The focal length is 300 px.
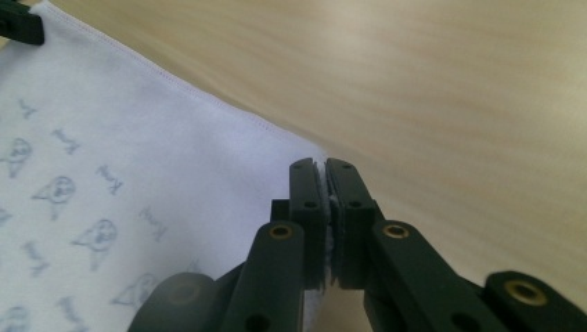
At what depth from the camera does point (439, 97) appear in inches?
7.11

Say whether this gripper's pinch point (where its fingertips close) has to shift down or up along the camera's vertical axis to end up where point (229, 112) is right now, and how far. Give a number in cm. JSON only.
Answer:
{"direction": "up", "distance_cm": 3.9}

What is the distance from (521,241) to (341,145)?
9.6cm

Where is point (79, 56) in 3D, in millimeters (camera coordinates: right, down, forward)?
(-163, -84, 228)

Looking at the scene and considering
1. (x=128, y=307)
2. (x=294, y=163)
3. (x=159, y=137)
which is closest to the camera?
(x=294, y=163)

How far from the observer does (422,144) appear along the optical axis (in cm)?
16.6

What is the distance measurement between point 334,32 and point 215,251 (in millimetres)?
183

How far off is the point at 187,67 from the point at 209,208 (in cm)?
14.6

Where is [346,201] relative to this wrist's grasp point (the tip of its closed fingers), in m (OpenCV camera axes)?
(0.006, 0.003, -0.031)

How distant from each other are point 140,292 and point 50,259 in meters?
0.069

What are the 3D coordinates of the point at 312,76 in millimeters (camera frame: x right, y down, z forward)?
(13, -62, 211)

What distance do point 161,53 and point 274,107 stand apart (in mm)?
141

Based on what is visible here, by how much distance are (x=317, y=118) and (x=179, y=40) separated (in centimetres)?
17.0

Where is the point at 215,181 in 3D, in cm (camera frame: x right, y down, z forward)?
(-4.2, 0.9, 16.4)

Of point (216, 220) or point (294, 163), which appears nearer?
point (294, 163)

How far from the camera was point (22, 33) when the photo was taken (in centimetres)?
23.0

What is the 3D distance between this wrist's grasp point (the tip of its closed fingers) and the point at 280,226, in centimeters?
4.2

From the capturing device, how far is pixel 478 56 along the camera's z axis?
0.630 feet

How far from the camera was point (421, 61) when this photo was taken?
0.652 ft

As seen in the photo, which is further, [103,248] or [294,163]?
[103,248]

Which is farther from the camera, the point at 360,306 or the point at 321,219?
the point at 360,306

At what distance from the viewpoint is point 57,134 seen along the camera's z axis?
199 millimetres

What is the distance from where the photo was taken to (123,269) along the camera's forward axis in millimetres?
152

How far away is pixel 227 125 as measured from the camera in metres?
0.180

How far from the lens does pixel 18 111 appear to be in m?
0.215

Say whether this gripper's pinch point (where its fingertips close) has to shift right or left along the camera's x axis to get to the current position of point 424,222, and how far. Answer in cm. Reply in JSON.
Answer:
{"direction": "right", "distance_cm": 5.5}

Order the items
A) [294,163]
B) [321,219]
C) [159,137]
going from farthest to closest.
[159,137] > [294,163] > [321,219]
